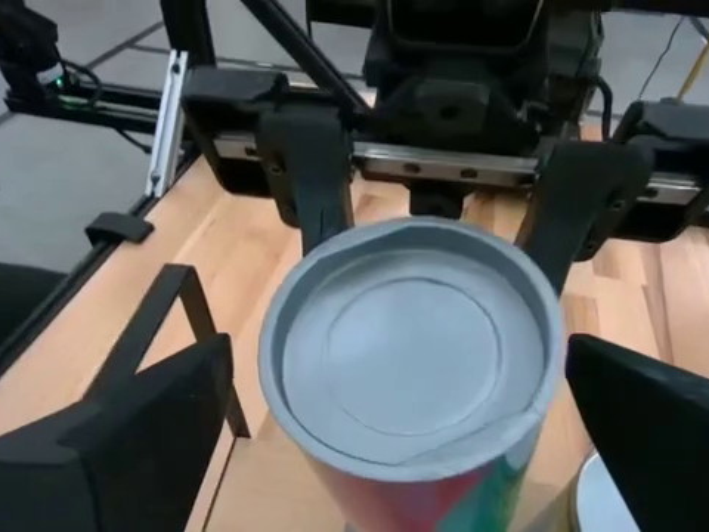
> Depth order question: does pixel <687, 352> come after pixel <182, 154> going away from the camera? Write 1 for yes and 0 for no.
0
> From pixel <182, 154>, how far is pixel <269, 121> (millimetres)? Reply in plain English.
~426 millimeters
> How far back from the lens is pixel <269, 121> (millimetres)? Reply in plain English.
Depth: 148 millimeters.
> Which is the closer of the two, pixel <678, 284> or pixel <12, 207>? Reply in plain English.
Pixel <678, 284> is nearer.
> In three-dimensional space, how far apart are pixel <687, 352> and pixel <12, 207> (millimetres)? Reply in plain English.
Best guess: 2079 millimeters.
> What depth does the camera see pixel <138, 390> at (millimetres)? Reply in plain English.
That's 74 millimeters.
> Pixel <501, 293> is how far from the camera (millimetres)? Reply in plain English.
Roughly 103 millimeters from the viewpoint.
